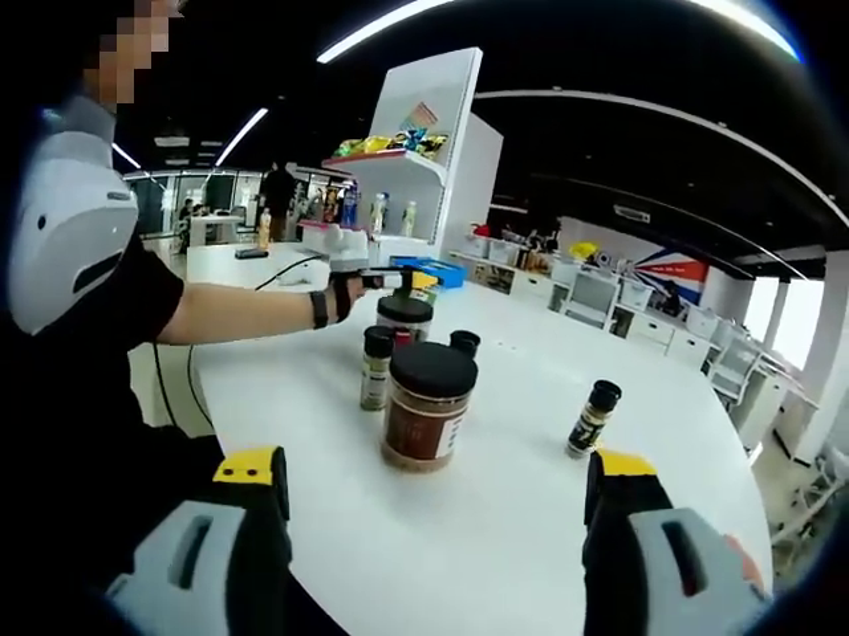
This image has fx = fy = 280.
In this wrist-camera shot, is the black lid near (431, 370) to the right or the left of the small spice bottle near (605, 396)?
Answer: Left
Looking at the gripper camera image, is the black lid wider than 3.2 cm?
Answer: Yes
